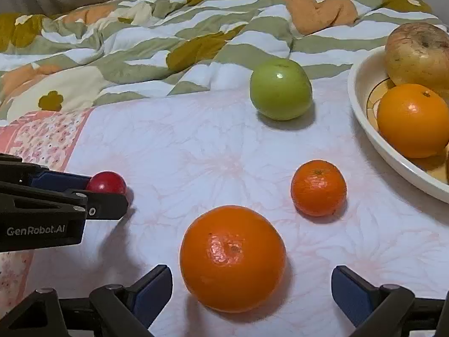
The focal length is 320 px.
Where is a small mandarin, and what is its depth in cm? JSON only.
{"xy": [318, 188], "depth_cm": 19.0}
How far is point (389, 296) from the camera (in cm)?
8.8
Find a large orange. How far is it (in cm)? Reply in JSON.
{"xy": [233, 259], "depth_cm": 15.2}
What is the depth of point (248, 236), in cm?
15.7
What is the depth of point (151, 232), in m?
0.21
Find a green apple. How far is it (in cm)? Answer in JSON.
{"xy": [280, 89], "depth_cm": 23.2}
